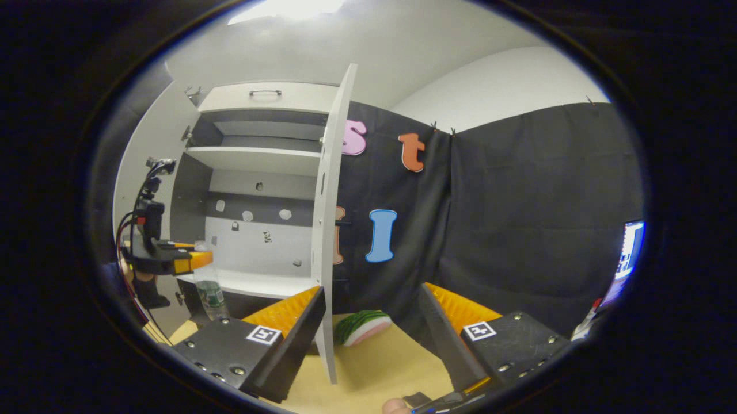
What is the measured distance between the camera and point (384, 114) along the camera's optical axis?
3.058 ft

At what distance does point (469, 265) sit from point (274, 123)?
113.8 cm

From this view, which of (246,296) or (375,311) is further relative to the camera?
(375,311)

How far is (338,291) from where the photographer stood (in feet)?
2.812

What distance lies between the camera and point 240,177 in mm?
623

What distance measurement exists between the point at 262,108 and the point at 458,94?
5.216 feet

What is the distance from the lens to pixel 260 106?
40.7 centimetres

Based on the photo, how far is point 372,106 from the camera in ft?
3.010

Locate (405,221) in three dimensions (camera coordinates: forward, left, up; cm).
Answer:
(95.2, -18.8, -6.2)

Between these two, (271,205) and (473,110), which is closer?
(271,205)

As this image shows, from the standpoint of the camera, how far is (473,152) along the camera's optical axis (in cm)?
87.9

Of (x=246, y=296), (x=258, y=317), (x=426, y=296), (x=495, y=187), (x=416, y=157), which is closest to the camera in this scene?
(x=258, y=317)

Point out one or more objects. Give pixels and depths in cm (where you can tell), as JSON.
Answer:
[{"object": "watermelon-slice toy", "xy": [360, 326], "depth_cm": 68.9}, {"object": "tan desk", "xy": [380, 368]}]

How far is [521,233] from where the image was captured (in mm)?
608

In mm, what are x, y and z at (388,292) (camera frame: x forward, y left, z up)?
(924, -105, -508)

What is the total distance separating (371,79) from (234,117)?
1.805 m

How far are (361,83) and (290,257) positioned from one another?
2.131m

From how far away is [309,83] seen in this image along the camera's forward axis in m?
0.467
